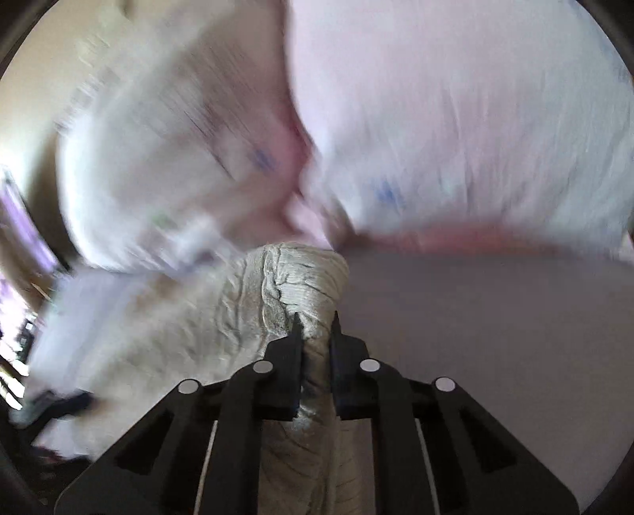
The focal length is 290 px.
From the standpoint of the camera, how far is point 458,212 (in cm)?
16.9

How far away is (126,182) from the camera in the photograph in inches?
7.45

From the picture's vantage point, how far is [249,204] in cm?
21.5

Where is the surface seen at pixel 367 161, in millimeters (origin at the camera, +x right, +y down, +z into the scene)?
(32, -70, 159)

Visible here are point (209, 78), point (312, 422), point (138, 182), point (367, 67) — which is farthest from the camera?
point (138, 182)

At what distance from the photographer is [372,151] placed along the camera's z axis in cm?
15.3

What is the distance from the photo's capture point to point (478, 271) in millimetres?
181

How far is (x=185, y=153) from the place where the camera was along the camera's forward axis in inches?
7.19

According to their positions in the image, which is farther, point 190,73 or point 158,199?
point 158,199

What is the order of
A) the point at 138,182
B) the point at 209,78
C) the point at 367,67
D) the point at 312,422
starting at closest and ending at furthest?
1. the point at 312,422
2. the point at 367,67
3. the point at 209,78
4. the point at 138,182

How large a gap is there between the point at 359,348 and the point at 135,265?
32.0cm

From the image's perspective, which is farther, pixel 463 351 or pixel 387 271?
pixel 387 271

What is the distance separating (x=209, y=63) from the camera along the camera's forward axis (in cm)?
14.2

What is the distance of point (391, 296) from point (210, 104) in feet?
0.72

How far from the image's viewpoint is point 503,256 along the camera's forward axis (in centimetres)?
18.3

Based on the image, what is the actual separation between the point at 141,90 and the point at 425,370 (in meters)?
0.33

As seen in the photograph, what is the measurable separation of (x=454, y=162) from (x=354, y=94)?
0.258 ft

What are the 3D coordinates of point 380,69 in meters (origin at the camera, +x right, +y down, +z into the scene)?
(0.037, -0.120, 0.115)

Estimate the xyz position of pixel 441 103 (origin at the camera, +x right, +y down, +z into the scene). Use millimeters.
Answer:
(73, -97, 114)

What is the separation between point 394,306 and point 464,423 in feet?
0.45

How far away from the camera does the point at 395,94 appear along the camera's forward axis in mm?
121

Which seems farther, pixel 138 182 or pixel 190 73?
pixel 138 182

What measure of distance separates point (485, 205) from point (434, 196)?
0.04m
